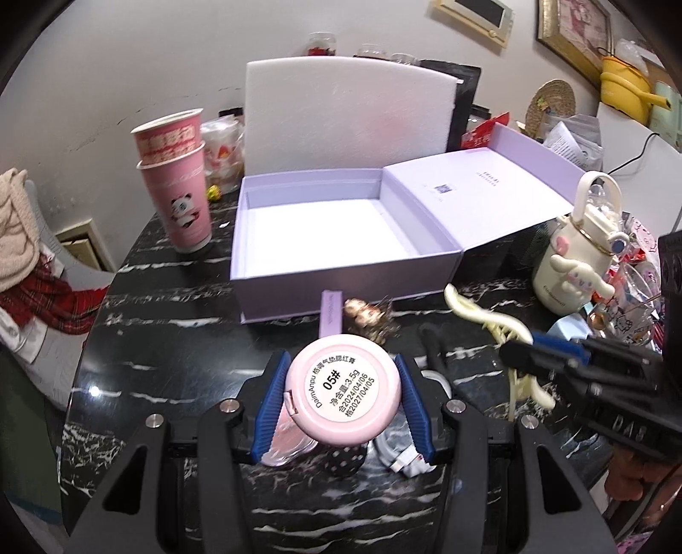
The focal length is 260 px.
> Depth of the surface at (306,259) from the viewer? I need it in cm.
About 30.3 centimetres.
> How far from the camera would you say the surface at (505,415) is? I need it in cm.
About 18.1 centimetres.
> How much more distant from the viewpoint is the surface at (273,330) than the surface at (176,394)? I need it in cm.
About 5.7 centimetres.
> Looking at this photo, would you say the surface at (365,276) is nearer to the camera than the surface at (407,71)? True or false?
True.
> What's the camera depth reading for the surface at (290,215)? I need it in cm.
About 37.0 centimetres.
